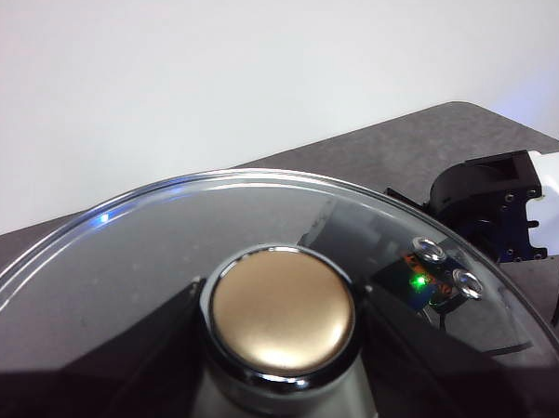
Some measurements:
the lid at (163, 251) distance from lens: 18.4 cm
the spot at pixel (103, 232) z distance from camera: 18.8 cm
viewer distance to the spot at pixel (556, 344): 16.0 cm
